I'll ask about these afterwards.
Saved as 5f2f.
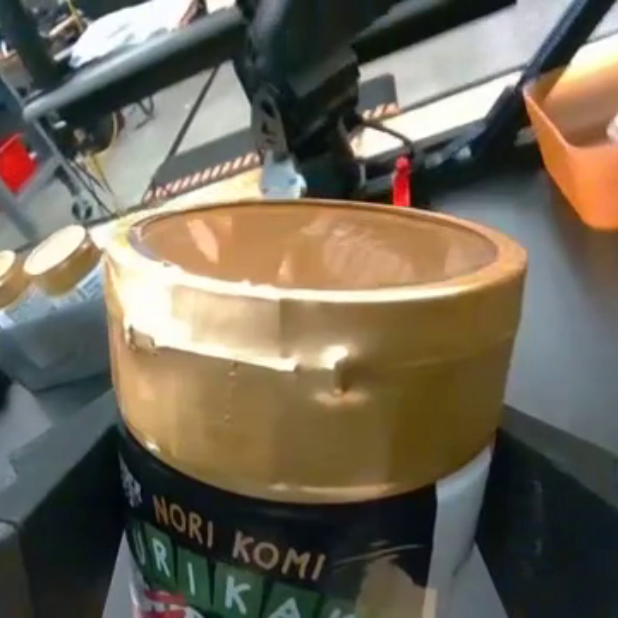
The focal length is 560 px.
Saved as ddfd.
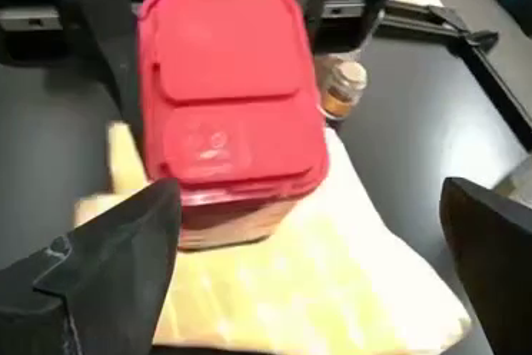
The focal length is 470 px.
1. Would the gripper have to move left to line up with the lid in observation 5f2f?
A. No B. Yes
B. Yes
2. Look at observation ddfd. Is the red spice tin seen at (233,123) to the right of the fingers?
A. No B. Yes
A. No
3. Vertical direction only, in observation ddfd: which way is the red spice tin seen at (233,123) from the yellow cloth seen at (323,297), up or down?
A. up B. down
A. up
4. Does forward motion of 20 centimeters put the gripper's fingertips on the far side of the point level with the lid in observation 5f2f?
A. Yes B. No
B. No
